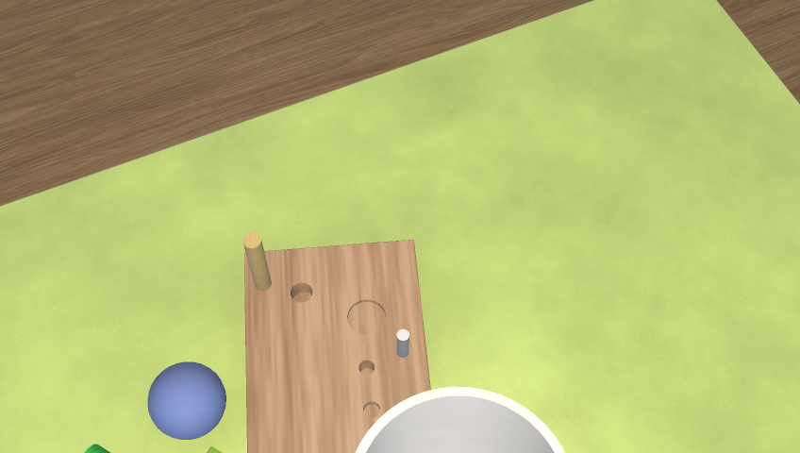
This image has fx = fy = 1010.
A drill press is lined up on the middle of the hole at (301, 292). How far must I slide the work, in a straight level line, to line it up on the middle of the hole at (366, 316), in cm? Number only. 3.9
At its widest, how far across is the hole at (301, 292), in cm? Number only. 1.2
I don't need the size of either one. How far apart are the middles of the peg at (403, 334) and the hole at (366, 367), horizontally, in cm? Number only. 2.1
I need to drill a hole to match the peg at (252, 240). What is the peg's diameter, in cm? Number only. 0.9
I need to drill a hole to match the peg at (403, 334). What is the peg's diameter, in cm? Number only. 0.7
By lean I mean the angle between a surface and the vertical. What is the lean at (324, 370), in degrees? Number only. 90
